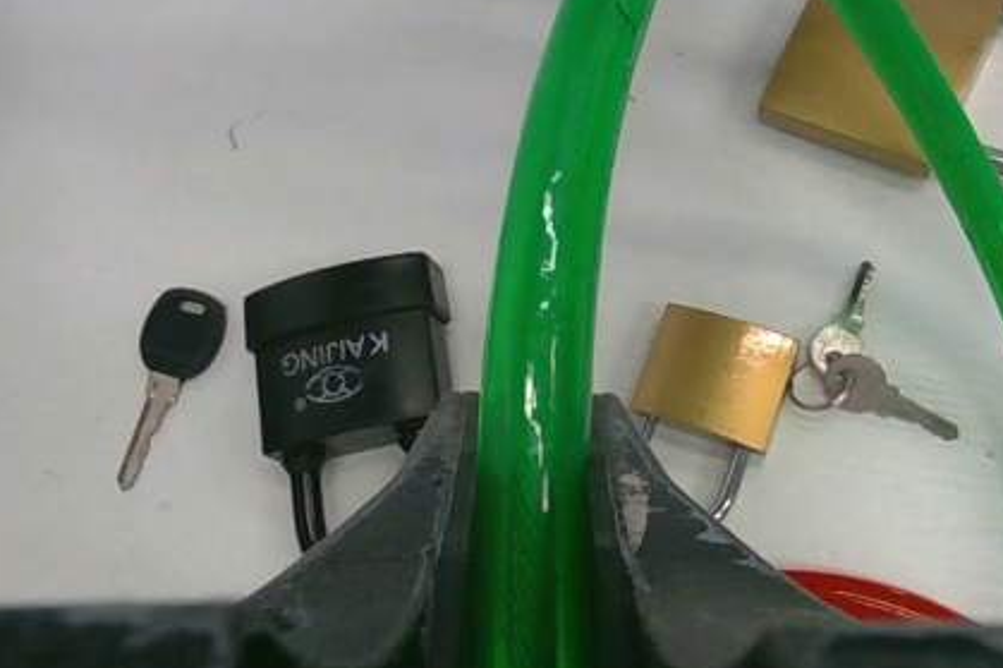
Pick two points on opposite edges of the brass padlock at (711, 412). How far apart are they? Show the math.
True span ≈ 3.6 cm
Opposite edges: (638, 388), (772, 433)
Apparent span = √((772 - 638)² + (433 - 388)²) = 141 px
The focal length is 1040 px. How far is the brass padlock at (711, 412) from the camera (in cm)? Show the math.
Depth = focal length × true span / apparent span = 1040 × 3.6 / 141 = 26.6 cm
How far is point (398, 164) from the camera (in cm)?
33.1
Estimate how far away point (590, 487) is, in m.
0.114
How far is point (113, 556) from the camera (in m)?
0.304
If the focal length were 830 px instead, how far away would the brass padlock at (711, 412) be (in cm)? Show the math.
Depth = focal length × true span / apparent span = 830 × 3.6 / 141 = 21.2 cm
